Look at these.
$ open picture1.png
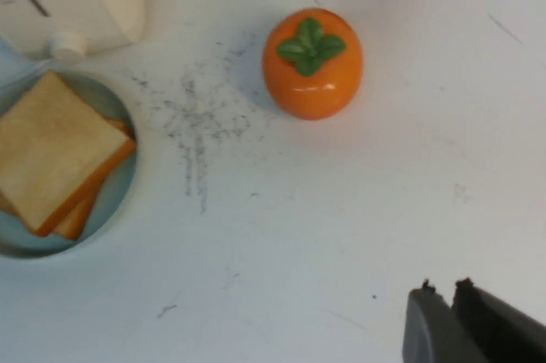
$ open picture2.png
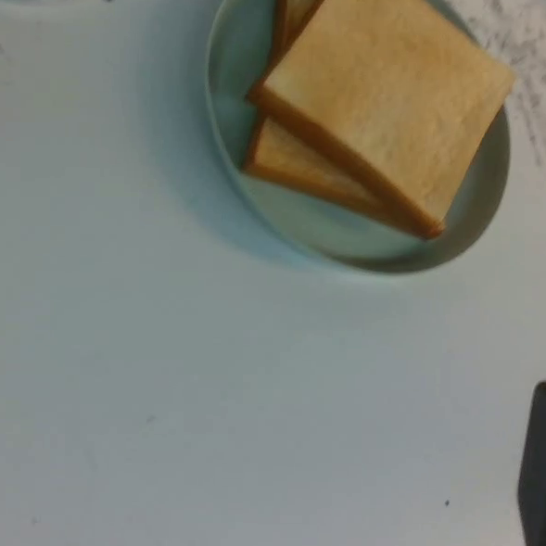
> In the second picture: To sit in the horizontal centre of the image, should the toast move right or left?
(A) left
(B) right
A
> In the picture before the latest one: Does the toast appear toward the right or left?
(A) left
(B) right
A
